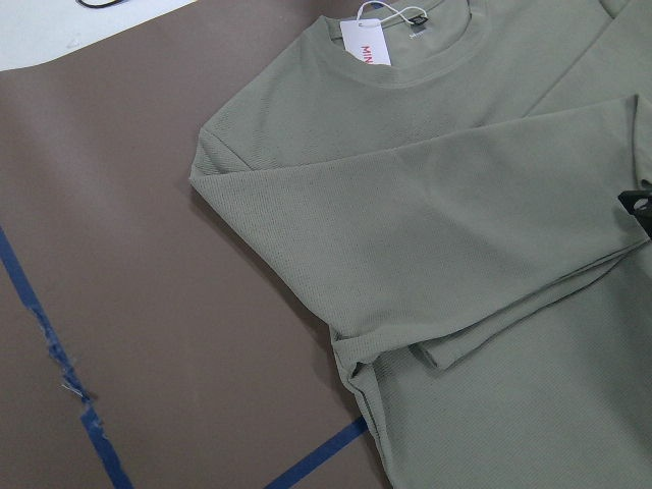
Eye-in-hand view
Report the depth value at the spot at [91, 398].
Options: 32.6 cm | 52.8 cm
32.6 cm
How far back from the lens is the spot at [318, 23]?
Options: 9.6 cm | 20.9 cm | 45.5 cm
45.5 cm
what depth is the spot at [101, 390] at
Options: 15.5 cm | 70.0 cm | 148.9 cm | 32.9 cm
32.9 cm
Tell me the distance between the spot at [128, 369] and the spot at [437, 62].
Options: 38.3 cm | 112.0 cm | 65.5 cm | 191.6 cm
38.3 cm
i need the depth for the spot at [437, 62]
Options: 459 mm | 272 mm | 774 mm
459 mm
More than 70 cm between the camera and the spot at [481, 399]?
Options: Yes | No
No
